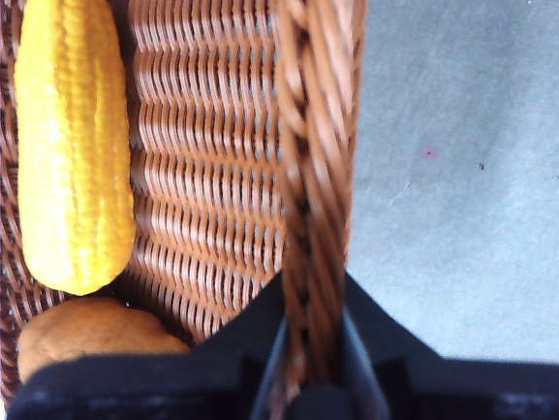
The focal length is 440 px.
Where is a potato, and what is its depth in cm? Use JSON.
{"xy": [88, 336], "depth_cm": 19.2}
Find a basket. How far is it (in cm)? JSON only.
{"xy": [224, 150], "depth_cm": 17.4}
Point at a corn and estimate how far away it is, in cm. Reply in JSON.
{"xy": [73, 131], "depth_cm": 17.9}
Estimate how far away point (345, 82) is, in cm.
8.7
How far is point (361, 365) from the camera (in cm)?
7.6
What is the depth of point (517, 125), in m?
0.304
